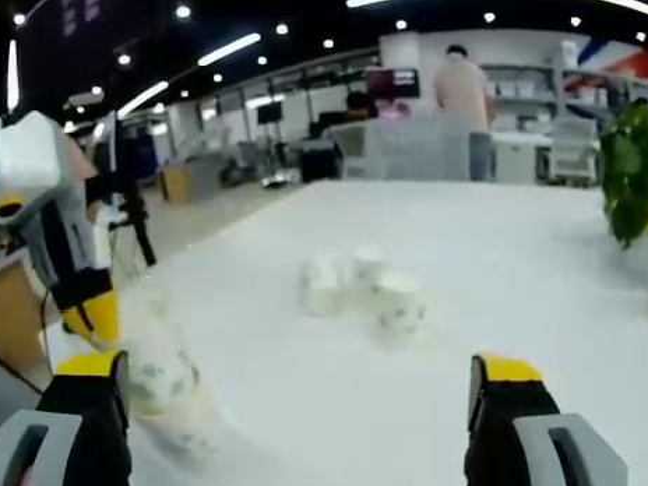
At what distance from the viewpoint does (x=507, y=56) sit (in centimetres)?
337.9

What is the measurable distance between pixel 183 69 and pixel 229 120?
1.395 meters

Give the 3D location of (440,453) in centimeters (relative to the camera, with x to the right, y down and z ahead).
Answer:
(10.8, 18.7, 20.0)

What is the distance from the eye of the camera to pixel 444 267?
50.0 centimetres

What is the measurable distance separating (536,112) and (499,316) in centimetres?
491.2

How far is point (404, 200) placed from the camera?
2.956ft

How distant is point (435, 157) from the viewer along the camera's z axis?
106.3 centimetres

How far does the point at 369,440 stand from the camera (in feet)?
0.749

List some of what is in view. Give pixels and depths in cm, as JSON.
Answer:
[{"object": "person", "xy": [465, 98], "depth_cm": 193.7}, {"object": "bench", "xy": [532, 266], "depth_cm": 44.2}]

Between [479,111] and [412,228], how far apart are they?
75.23 inches

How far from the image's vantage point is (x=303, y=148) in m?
4.758

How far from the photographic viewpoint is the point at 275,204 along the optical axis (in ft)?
3.462

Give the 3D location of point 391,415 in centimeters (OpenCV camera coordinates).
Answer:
(7.0, 17.0, 25.2)

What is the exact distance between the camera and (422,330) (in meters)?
0.362

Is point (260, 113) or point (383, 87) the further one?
point (260, 113)

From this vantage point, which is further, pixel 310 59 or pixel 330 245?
pixel 310 59

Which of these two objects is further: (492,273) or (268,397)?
(492,273)

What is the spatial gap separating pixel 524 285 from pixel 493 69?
16.126ft
